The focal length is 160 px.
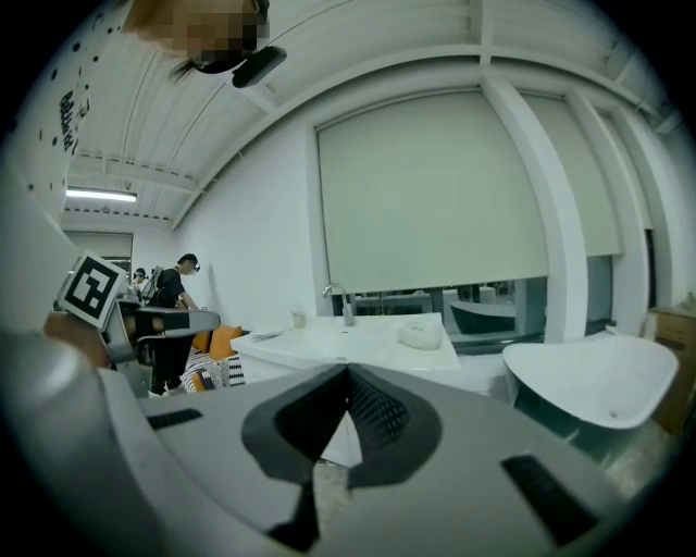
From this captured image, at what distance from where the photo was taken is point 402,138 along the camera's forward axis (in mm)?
951

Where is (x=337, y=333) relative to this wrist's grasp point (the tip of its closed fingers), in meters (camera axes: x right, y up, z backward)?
(-0.057, -0.229, -0.774)

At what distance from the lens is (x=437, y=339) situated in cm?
52.7

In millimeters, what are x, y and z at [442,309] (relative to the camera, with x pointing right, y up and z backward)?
(597, -176, -972)

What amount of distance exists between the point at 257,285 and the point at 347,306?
916 millimetres

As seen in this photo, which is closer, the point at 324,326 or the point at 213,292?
the point at 324,326

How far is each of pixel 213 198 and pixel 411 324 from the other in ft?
8.803

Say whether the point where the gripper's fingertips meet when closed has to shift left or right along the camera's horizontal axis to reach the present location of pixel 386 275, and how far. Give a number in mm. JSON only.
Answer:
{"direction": "right", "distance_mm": 252}

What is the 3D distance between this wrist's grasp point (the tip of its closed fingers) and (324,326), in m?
0.932

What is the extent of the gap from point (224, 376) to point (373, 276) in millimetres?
1224

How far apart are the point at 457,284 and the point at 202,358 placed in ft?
7.559

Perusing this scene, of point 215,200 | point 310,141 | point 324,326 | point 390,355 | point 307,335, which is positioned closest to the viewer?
point 390,355

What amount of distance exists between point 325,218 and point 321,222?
0.050 m

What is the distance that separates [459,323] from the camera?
1.492 meters

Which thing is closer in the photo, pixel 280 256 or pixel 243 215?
pixel 280 256

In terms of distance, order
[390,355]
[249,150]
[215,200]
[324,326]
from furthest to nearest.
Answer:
1. [215,200]
2. [249,150]
3. [324,326]
4. [390,355]

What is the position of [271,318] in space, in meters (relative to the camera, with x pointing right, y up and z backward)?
(-0.646, -0.299, -1.275)

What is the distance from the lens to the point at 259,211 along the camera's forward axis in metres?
1.295

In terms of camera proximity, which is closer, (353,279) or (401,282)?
(401,282)

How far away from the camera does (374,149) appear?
1.040 meters

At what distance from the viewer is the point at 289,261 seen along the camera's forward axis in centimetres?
116.4

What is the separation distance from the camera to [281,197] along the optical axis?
3.882 ft

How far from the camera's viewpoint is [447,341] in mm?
529

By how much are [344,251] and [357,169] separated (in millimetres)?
649

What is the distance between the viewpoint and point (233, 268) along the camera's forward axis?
58.66 inches

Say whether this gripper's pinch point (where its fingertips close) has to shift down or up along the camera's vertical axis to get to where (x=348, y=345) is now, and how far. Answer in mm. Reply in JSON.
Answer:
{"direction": "down", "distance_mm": 233}

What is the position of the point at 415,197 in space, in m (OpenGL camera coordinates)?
(0.433, 0.551, -0.959)
